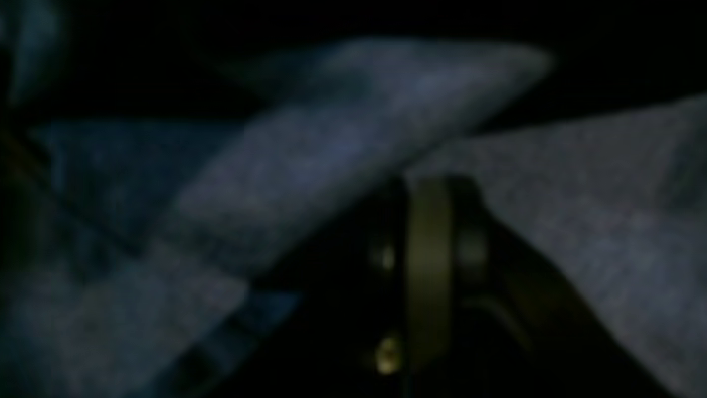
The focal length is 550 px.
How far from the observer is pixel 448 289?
3.44 inches

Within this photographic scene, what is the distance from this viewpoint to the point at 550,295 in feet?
0.245

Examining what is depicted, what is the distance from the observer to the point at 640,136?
121mm

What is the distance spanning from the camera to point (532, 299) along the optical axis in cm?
7.4

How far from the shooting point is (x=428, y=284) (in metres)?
0.087

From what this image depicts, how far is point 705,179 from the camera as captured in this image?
0.119 m
